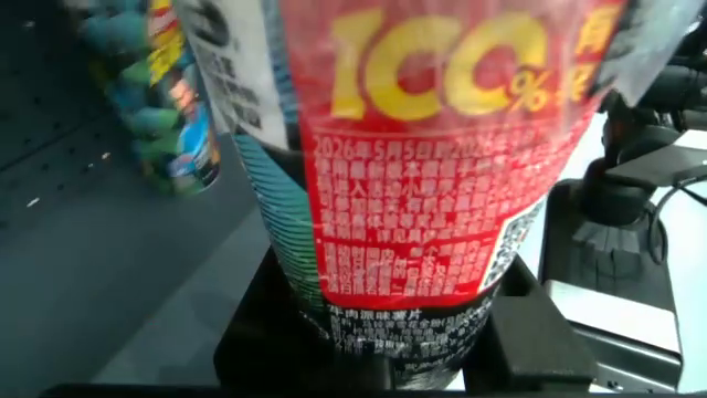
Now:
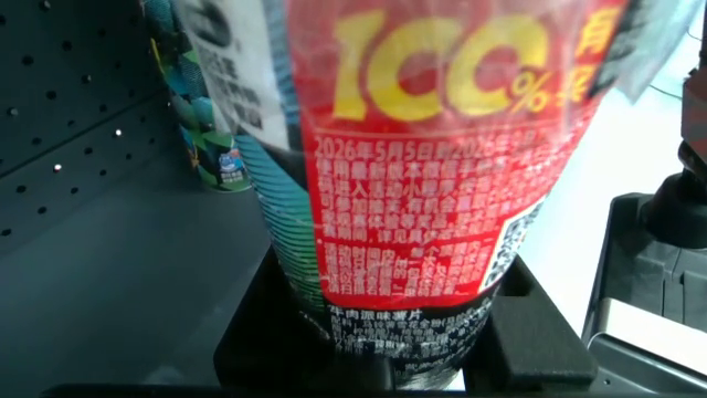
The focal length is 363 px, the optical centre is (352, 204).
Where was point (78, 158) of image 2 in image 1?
[36, 174]
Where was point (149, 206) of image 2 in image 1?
[106, 214]
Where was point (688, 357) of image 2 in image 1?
[614, 322]
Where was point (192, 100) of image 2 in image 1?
[135, 113]
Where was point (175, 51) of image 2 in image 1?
[113, 69]
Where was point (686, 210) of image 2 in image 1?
[610, 191]
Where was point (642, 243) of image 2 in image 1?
[576, 225]
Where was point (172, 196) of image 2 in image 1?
[129, 204]
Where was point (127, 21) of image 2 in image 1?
[76, 47]
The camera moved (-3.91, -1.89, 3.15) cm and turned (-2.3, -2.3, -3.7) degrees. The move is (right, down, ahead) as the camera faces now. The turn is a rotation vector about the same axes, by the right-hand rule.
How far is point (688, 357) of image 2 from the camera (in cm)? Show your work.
Same point in image 1: (614, 322)
Lens distortion: small
Without the rotation = (614, 322) rotated by (2.3, 2.3, 3.7) degrees = (625, 327)
Disparity in x = 625 − 688 = -63 px
Pixels from centre = 625 − 352 = 273 px
Depth = (focal length × move right − pixels from centre × move ahead) / disparity = (363 × (-3.91) − 273 × 3.15) / (-63) = (-1419.33 − 859.95) / (-63) = -2279.28 / (-63) = 36.2 cm
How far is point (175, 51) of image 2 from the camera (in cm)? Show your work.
Same point in image 1: (113, 69)
Lens distortion: small
Without the rotation = (113, 69) rotated by (2.3, 2.3, 3.7) degrees = (139, 41)
Disparity in x = 139 − 175 = -36 px
Pixels from centre = 139 − 352 = -213 px
Depth = (focal length × move right − pixels from centre × move ahead) / disparity = (363 × (-3.91) − (-213) × 3.15) / (-36) = (-1419.33 − (-670.95)) / (-36) = -748.38 / (-36) = 20.8 cm
